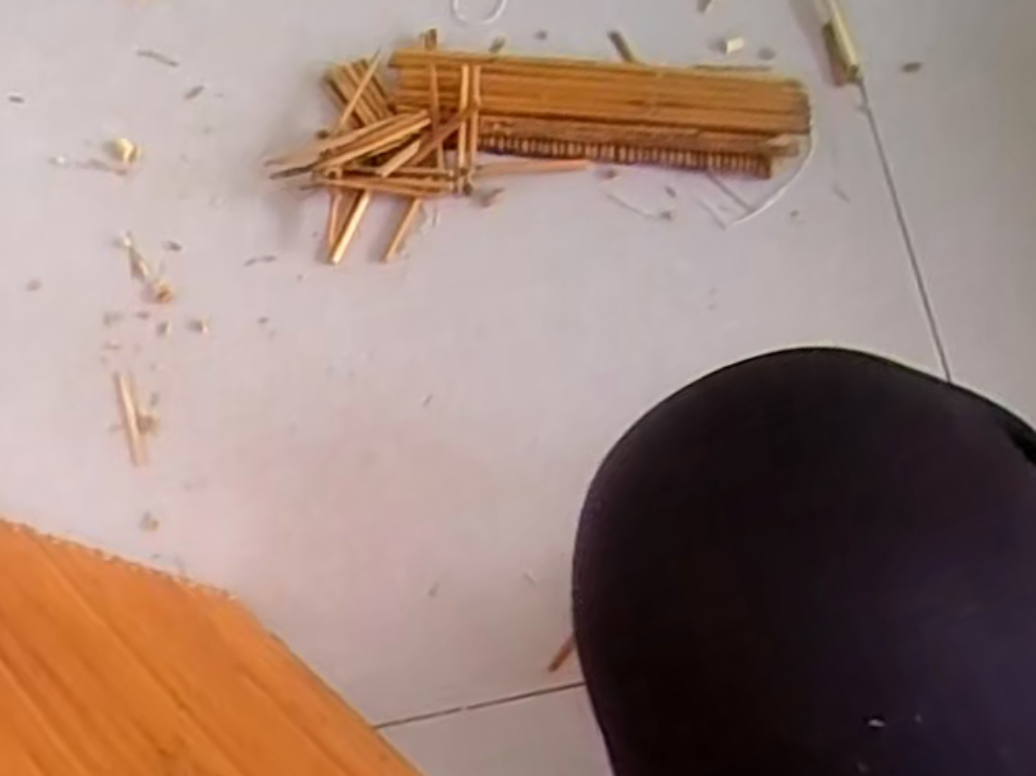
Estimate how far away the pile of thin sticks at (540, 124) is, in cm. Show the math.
Edge pixels: (272, 176), (767, 72)
True size ≈ 33.1 cm
Size in the image = sqrt((767 - 272)^2 + (176 - 72)^2) = 506 px
Focal length ≈ 1040 px
Distance from the camera = focal length * true size / size in the image = 1040 * 33.1 / 506 = 68.0 cm
